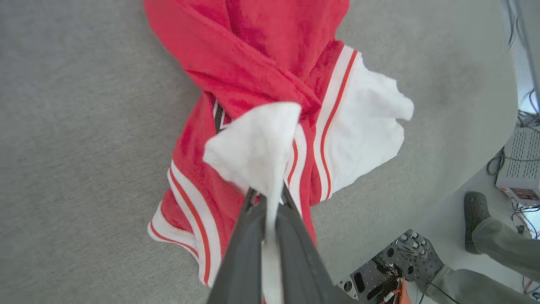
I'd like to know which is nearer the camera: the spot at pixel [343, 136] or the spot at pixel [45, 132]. spot at pixel [45, 132]
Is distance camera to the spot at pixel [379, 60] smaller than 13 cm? no
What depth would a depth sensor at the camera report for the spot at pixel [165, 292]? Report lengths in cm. 16.4
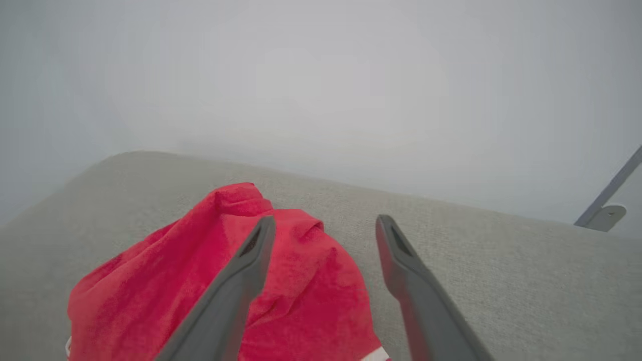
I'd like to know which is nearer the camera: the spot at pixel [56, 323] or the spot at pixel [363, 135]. spot at pixel [56, 323]
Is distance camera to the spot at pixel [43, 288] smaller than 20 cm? no
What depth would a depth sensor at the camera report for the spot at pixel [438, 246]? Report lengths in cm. 28.8
